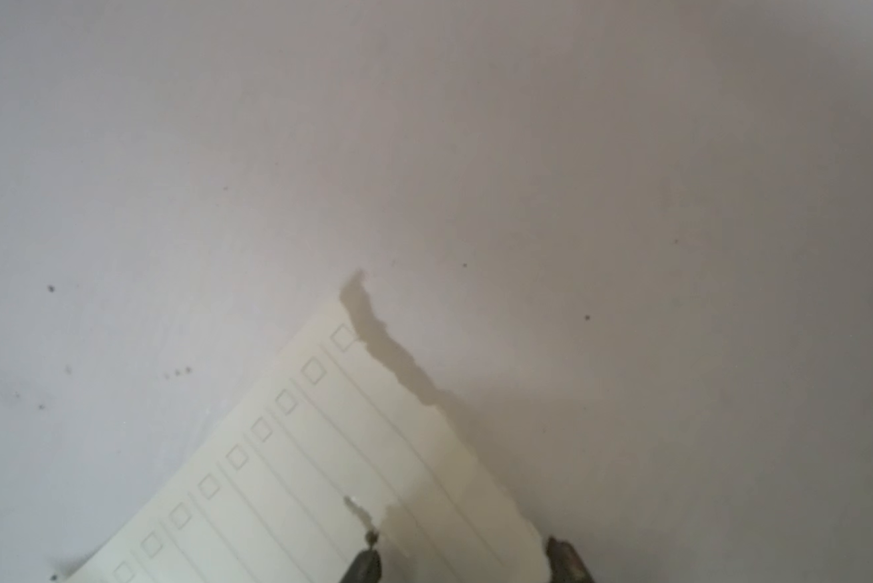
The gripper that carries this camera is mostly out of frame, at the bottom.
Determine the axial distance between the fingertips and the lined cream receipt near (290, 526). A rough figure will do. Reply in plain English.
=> Something like 0.01 m.
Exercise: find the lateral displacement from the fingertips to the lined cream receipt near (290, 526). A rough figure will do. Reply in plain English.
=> Best guess: 0.04 m left.
